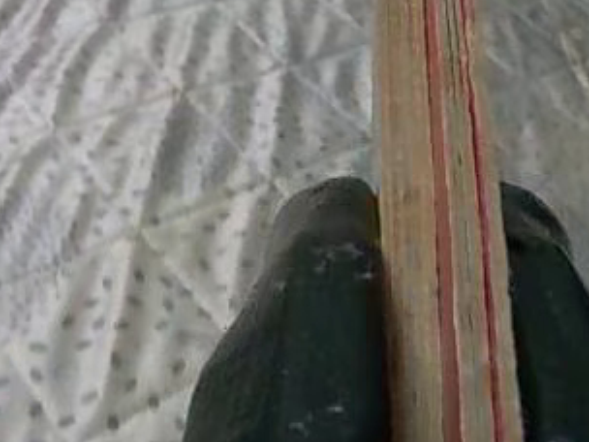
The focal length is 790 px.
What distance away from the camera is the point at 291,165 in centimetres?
52.4

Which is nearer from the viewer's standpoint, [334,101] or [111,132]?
[111,132]

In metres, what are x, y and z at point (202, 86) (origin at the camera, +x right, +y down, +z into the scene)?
(-0.065, -0.096, 0.560)

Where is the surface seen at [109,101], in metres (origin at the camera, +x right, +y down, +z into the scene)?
(-0.122, -0.080, 0.529)

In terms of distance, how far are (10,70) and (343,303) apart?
51.3 cm

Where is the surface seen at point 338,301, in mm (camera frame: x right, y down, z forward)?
(4, 7, 68)

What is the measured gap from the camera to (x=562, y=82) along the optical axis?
67.2 centimetres

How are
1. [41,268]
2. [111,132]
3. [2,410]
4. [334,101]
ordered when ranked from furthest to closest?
1. [334,101]
2. [111,132]
3. [41,268]
4. [2,410]

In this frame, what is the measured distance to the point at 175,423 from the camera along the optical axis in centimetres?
38.3

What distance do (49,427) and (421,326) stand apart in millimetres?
341

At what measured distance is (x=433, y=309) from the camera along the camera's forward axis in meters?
0.064

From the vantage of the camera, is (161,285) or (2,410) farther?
(161,285)

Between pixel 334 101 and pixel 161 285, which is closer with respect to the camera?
pixel 161 285

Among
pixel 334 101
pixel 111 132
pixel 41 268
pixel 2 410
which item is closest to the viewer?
pixel 2 410

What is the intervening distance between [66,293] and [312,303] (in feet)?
1.226

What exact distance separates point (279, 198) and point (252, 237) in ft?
0.127

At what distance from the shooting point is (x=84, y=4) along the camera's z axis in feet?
1.966

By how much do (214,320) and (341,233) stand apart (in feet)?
1.177

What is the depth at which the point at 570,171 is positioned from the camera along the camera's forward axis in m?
0.588

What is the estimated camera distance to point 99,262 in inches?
17.26

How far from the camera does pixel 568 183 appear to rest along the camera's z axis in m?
0.578

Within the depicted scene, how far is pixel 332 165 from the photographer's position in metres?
0.533

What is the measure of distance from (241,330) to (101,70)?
506 millimetres
